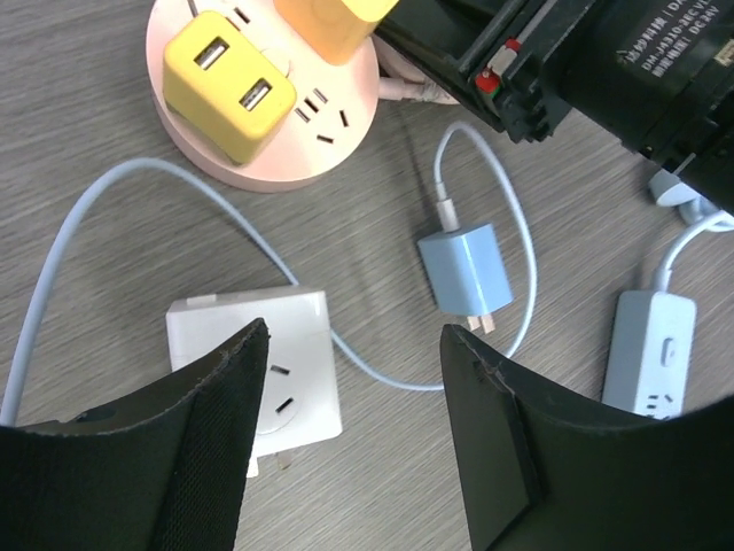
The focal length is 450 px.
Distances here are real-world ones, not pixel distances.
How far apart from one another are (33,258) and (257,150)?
0.107 meters

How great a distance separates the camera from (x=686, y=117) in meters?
0.144

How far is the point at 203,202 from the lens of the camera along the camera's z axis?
0.212m

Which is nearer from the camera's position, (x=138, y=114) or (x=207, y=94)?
(x=207, y=94)

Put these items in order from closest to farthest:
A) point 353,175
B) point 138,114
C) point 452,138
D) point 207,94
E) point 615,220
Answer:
point 207,94, point 138,114, point 353,175, point 452,138, point 615,220

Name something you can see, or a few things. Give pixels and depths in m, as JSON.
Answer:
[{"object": "blue charger", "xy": [465, 271], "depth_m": 0.219}, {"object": "white square adapter", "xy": [294, 356], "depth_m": 0.170}, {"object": "round pink socket", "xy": [344, 138], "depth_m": 0.206}, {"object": "orange-yellow plug", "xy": [334, 25], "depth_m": 0.180}, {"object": "yellow two-port USB plug", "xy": [227, 83], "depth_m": 0.152}]

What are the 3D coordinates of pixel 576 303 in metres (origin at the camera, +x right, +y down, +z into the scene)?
(0.137, 0.017, 0.295)

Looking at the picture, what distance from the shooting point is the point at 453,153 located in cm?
25.9

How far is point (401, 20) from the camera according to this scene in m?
0.191

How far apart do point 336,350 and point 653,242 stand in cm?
24.4

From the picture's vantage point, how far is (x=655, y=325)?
28.5 cm

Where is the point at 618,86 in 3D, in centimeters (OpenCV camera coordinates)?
(8.7, -6.6, 15.4)

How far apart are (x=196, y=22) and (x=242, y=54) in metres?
0.017

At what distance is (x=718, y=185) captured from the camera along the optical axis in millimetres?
151

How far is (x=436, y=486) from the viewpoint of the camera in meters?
0.261

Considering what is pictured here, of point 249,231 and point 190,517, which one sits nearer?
point 190,517

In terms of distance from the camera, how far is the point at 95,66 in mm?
195

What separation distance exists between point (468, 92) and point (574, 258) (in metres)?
0.161
